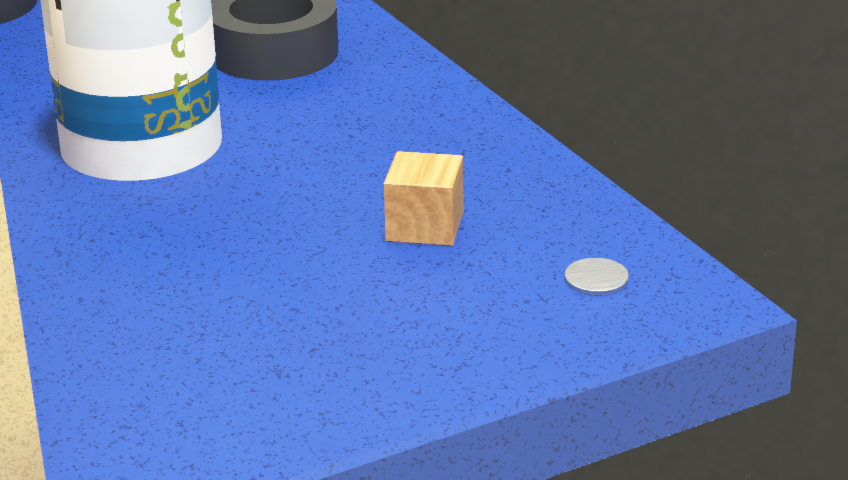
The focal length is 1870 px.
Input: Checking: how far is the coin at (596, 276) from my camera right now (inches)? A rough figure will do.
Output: The depth is 22 inches.
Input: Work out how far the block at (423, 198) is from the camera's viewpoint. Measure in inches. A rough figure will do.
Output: 23 inches or so.
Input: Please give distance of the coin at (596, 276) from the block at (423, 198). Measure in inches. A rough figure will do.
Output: They're about 2 inches apart.
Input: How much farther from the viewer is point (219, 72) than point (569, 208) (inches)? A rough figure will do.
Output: Estimated 4 inches.
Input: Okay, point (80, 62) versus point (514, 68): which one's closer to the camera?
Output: Going with point (80, 62).
